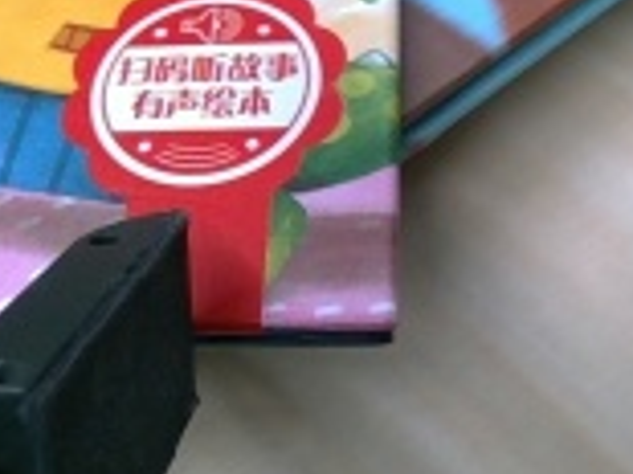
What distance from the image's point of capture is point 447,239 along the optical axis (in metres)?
0.147

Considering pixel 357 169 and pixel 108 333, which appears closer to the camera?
pixel 108 333

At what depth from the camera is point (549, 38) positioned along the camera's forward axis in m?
0.132

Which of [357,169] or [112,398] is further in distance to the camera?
[357,169]

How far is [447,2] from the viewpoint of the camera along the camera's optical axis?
130 mm

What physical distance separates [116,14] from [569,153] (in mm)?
80

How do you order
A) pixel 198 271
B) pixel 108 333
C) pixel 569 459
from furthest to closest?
pixel 569 459 → pixel 198 271 → pixel 108 333

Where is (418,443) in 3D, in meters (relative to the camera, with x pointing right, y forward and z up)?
(0.015, 0.132, -0.030)

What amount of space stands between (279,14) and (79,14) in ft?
0.085

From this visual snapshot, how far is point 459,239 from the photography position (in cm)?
14.7

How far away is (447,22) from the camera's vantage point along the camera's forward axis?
5.05 inches

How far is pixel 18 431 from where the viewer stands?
0.065 metres

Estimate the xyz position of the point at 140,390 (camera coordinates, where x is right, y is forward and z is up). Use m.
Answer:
(-0.015, 0.081, -0.013)

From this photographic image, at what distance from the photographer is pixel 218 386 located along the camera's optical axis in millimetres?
141

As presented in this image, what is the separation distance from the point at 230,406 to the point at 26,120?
0.181 ft

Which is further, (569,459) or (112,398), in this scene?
(569,459)

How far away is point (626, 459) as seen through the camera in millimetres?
126

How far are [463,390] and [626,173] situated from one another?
0.157 ft

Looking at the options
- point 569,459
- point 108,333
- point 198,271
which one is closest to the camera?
point 108,333

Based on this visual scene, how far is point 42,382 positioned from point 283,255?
0.108ft

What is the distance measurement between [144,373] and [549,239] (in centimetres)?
8.3

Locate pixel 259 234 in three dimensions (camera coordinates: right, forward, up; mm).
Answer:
(-6, 95, 0)

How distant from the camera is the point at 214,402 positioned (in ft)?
0.458
